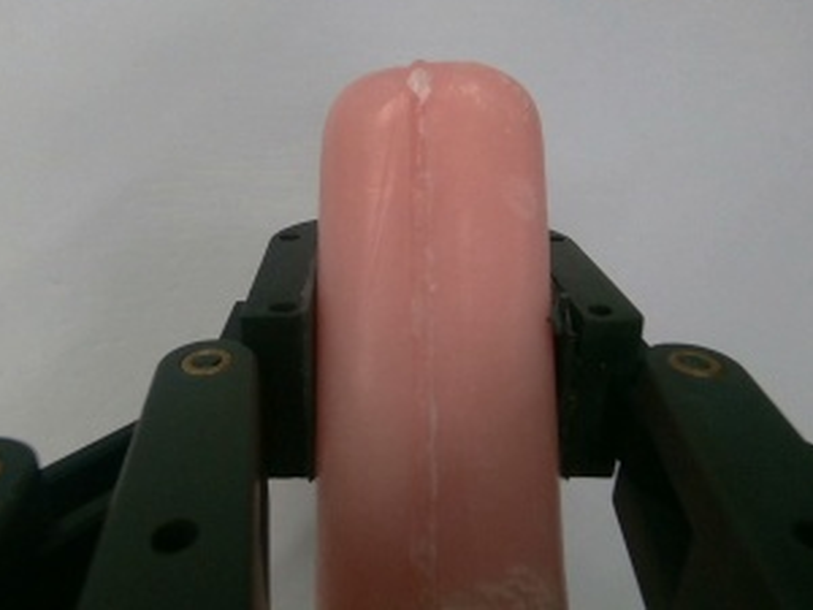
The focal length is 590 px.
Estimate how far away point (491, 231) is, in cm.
8.2
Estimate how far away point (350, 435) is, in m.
0.080
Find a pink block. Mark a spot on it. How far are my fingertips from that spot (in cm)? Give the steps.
Where the fingertips would meet: at (405, 259), depth ~ 10.8 cm
Pink block: at (437, 451), depth ~ 7.6 cm
Forward = object depth - fingertip depth = 7.6 - 10.8 = -3.2 cm
Right of the fingertips ~ 0.3 cm
Down from the fingertips ~ 2.6 cm
Total distance = sqrt(forward**2 + right**2 + down**2) = sqrt((-3.2)**2 + 0.3**2 + 2.6**2) = 4.1 cm
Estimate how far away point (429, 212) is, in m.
0.082
